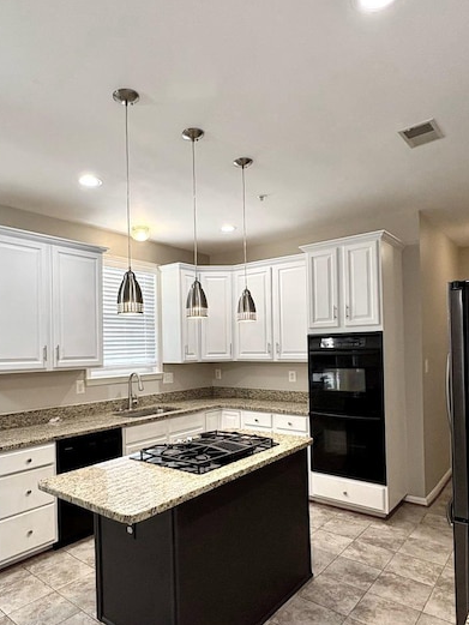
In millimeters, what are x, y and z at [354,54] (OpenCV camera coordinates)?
(515, -1117, 2036)

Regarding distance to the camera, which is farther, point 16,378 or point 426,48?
point 16,378

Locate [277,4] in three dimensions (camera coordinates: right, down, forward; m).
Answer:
(0.15, -1.14, 1.73)

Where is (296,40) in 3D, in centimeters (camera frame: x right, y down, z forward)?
(25, -112, 192)

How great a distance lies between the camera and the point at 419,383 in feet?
13.9

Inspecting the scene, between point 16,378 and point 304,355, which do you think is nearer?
point 16,378

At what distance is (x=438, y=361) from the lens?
4762mm

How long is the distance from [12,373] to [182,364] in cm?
219

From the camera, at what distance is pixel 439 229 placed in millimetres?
4986

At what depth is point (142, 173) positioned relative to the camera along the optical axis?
3.19 meters

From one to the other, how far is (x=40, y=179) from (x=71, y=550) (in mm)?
2880

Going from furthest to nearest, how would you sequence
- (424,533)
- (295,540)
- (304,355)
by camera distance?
(304,355)
(424,533)
(295,540)

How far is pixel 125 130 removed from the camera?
2.57 metres

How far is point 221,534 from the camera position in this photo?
6.86ft

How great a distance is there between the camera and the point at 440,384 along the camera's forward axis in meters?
4.85

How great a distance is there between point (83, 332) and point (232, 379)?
2368 mm

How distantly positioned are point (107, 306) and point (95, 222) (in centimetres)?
87

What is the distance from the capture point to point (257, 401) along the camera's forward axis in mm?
5255

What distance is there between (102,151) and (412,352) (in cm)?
328

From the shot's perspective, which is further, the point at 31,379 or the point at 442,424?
the point at 442,424

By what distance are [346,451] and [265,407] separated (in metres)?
0.99

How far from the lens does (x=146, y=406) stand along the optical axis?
4.75 meters

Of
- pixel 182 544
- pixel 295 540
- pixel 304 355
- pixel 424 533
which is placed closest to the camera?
pixel 182 544
